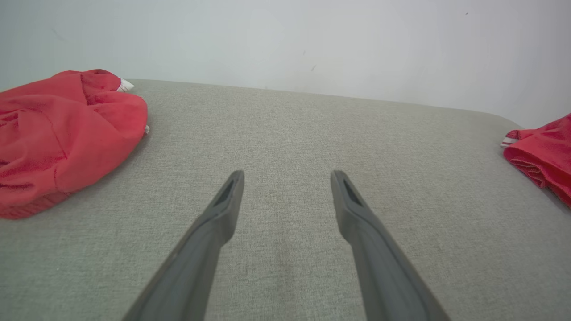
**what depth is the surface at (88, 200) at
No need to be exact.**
~174mm

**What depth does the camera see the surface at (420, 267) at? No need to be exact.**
~177mm

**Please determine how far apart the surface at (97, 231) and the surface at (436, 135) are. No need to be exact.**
~433mm

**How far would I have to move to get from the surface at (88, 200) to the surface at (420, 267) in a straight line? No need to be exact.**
~279mm

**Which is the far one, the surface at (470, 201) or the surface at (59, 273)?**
the surface at (470, 201)

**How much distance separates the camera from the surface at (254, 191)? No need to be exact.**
~202mm

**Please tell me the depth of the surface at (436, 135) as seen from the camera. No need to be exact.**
~342mm

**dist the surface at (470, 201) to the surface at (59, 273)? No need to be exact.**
~376mm

